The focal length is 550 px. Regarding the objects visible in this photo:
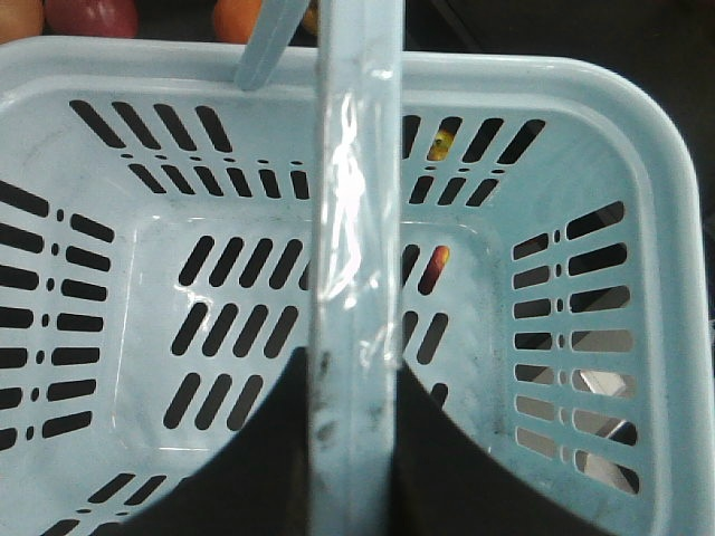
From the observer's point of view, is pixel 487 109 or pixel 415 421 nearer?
pixel 415 421

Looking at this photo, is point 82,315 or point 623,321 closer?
point 623,321

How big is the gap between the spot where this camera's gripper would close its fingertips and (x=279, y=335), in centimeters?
21.2

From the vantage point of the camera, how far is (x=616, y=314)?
8.52 inches

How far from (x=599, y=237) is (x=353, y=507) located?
18.6cm

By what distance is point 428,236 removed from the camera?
1.098 feet

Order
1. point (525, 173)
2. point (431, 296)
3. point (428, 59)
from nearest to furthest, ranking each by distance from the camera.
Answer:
1. point (428, 59)
2. point (525, 173)
3. point (431, 296)

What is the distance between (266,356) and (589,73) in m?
0.223

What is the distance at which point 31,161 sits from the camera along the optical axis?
234 mm

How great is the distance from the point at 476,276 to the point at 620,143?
5.31 inches

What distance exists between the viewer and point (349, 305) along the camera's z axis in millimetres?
87

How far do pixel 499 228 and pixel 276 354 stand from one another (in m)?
0.149

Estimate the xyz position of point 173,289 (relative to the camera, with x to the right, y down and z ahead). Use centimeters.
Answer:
(-10.1, 2.6, 32.8)

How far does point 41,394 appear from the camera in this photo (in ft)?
0.855

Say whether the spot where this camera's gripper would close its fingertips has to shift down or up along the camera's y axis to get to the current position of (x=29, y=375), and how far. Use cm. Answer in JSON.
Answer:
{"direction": "down", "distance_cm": 2.9}

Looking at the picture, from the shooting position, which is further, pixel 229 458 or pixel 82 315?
pixel 82 315

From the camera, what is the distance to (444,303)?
32.6 cm

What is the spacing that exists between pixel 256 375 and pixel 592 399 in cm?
18.1

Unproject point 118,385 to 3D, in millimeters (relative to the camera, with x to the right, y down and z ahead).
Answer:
(-128, 80, 316)

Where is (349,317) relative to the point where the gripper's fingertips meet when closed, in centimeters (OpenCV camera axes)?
(0.0, -1.9, -3.4)

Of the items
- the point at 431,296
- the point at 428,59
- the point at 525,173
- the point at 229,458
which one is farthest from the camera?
the point at 431,296

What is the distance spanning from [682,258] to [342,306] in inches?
5.99

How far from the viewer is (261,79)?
0.201 meters

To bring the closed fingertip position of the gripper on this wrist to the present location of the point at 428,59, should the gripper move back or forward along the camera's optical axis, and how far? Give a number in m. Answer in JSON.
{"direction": "forward", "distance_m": 0.082}

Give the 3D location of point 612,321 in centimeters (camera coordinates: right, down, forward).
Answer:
(10.4, 2.9, 21.8)

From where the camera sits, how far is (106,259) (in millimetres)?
308

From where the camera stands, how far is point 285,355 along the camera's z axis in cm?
32.5
